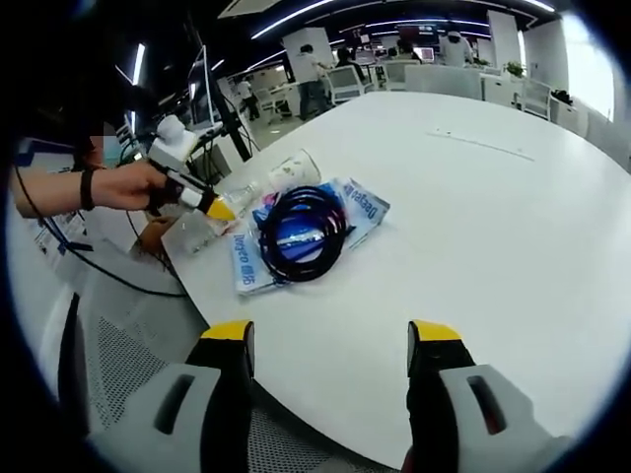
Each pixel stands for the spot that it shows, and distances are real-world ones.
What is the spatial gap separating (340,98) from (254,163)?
8.388 feet

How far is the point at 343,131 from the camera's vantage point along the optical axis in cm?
54.8

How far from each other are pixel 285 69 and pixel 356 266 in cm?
561.2

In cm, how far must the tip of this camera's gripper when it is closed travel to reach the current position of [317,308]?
8.4

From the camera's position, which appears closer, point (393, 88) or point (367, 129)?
point (367, 129)

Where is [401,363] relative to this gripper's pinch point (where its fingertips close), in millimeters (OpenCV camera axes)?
(55, 59, 17)

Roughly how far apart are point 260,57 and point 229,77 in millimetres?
968

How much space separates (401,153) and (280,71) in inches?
212.95

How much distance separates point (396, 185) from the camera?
12.37 inches

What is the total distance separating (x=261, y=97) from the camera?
3.99 metres

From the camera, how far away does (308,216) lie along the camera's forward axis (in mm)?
273

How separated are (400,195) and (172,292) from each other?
15.53 inches

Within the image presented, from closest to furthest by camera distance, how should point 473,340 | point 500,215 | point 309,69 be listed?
point 473,340, point 500,215, point 309,69

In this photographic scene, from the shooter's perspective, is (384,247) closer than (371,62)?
Yes

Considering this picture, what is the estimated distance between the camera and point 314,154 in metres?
0.48

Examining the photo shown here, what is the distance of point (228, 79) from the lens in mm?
3969

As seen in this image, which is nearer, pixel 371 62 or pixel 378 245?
pixel 378 245

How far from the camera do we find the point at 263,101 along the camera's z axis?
4.04 m

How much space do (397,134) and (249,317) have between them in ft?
1.62

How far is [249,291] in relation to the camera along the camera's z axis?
0.23 m

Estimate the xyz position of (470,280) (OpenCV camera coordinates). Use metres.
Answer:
(0.153, 0.053, 0.176)

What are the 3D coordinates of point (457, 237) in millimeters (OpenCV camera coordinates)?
(161, 9, 216)

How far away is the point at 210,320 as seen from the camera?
0.728 feet

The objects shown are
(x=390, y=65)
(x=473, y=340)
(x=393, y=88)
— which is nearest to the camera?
(x=473, y=340)

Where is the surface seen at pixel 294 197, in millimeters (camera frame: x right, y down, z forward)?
(-39, -43, 269)

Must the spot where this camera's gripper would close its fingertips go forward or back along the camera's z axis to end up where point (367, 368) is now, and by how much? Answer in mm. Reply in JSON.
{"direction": "forward", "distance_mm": 23}

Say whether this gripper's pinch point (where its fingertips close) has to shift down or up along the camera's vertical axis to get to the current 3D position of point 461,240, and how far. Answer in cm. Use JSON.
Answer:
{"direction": "up", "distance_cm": 4.3}
